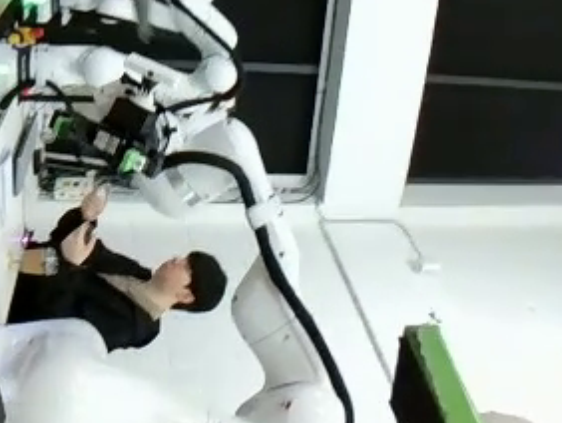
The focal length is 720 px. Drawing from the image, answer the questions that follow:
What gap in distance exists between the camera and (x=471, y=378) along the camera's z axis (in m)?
4.038

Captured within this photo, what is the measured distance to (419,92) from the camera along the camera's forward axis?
5.085 m

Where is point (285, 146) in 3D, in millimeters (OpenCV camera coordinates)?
(41, -489, 5473)

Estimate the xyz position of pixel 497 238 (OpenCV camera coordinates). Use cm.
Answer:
(164.8, 22.3, 535.0)

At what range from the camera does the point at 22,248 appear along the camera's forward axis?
2301mm

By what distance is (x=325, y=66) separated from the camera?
5095mm

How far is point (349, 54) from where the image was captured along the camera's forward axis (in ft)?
15.850

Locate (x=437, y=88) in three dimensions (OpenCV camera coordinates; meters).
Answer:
(1.196, -0.908, 5.341)

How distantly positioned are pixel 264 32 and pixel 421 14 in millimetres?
1109

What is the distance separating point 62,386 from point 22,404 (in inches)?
2.21

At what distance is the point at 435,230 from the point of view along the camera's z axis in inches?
213.12

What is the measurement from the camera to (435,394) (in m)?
0.124

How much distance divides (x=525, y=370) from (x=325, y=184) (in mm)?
2038

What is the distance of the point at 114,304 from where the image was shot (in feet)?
8.233

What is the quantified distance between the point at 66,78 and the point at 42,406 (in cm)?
125.6

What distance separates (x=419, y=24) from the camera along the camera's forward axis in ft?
15.773
